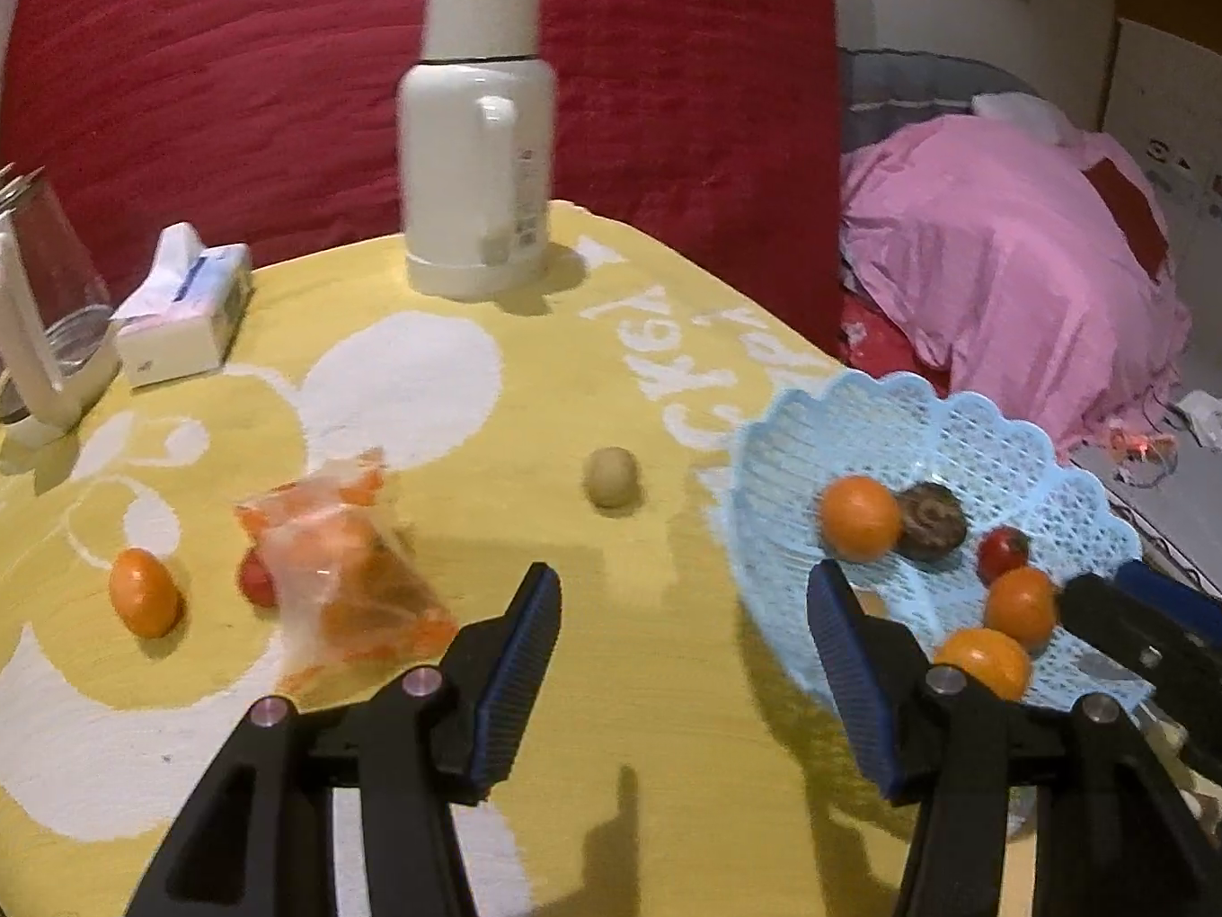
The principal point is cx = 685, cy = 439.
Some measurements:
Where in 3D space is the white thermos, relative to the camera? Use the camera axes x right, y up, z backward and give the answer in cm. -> (-13.8, 19.3, -31.8)
